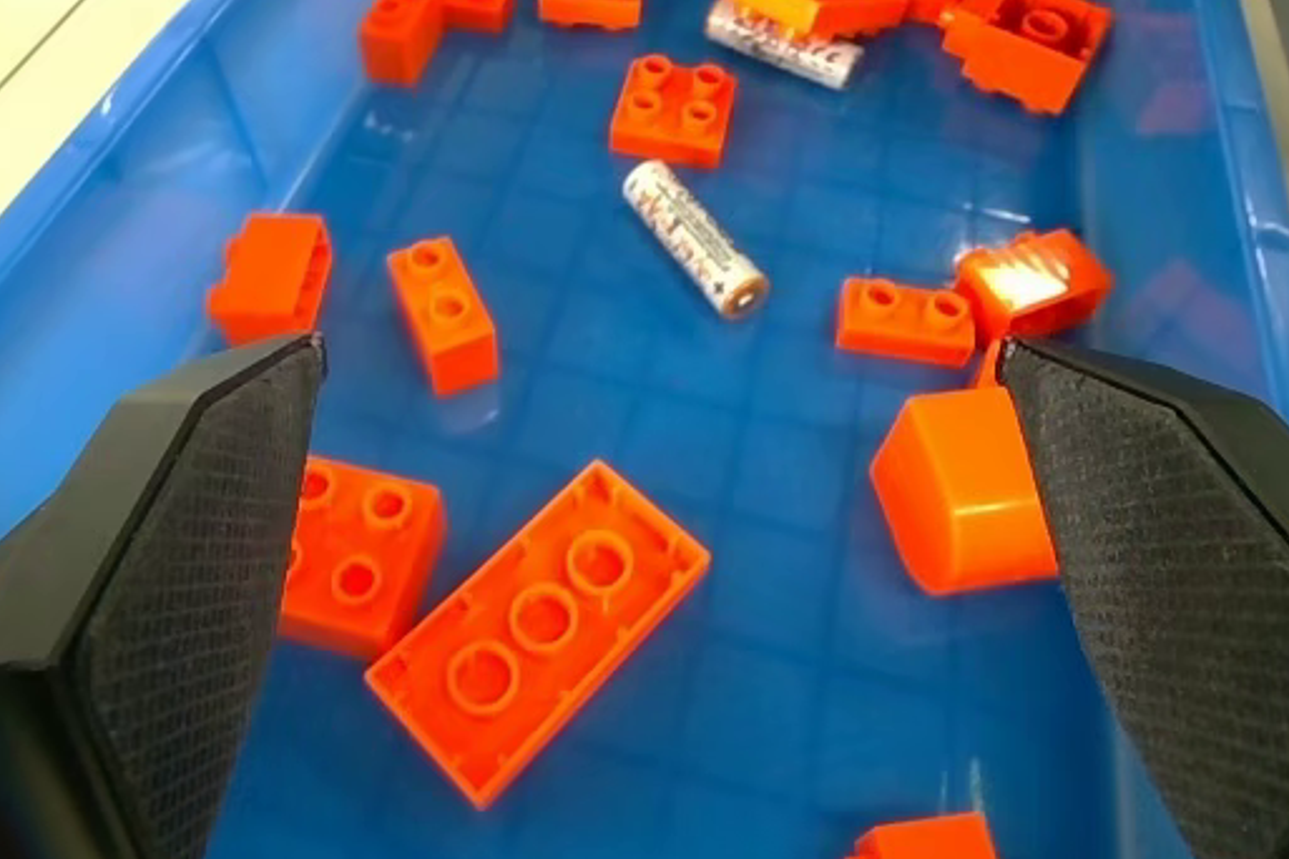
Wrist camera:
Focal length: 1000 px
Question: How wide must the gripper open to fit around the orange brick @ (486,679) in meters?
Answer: Approx. 0.030 m.

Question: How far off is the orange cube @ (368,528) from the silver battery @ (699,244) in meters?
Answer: Approx. 0.104 m.

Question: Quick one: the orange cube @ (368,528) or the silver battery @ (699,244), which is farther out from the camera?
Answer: The silver battery.

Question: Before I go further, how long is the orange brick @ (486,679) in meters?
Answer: Approx. 0.060 m.

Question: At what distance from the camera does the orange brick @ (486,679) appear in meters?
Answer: Approx. 0.174 m.

